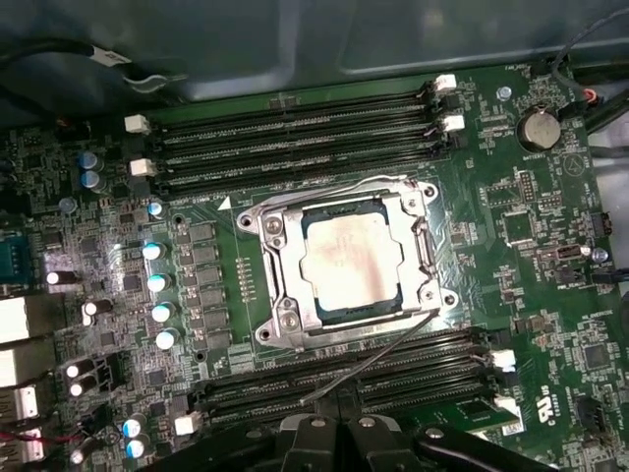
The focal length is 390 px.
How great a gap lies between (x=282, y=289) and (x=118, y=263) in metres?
0.079

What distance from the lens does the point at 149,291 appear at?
185 millimetres

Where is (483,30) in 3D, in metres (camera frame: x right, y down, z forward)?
(0.078, -0.096, 0.177)

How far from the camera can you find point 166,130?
0.187 meters

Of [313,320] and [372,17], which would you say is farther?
[313,320]

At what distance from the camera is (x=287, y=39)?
16.0 cm

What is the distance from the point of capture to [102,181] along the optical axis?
0.601ft

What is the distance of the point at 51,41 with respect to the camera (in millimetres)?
133

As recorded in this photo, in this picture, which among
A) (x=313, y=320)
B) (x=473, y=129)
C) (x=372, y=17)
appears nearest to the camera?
(x=372, y=17)

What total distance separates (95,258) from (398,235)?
0.145 metres

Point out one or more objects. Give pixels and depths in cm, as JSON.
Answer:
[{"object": "cpu", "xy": [350, 265], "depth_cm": 18.7}]

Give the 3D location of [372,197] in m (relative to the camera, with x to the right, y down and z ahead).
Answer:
(0.030, -0.021, 0.192)

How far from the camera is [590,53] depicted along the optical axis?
0.717ft

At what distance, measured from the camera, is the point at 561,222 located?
20.7 cm

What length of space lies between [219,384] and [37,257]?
0.104 m

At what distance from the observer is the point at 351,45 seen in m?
0.172

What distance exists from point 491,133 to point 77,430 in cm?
25.0

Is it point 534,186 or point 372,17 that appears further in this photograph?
point 534,186
